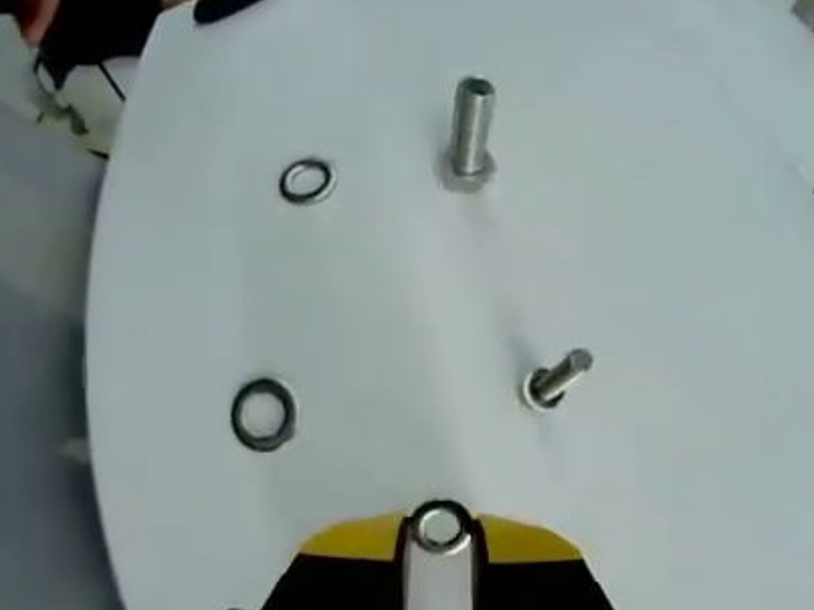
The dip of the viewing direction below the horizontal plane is 67°.
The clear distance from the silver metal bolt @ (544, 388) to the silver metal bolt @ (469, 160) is 107 millimeters.
